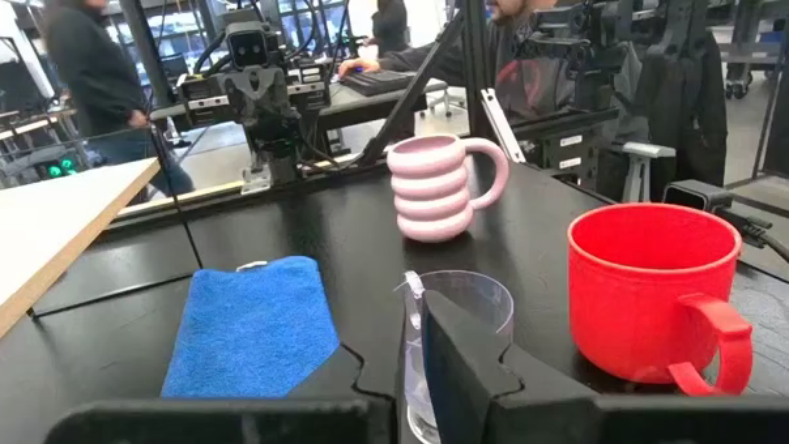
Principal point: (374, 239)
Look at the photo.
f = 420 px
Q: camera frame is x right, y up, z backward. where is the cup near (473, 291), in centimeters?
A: [5.9, -3.1, -25.2]
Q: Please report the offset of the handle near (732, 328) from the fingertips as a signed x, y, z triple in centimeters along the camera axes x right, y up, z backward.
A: [15.1, -2.1, -7.8]
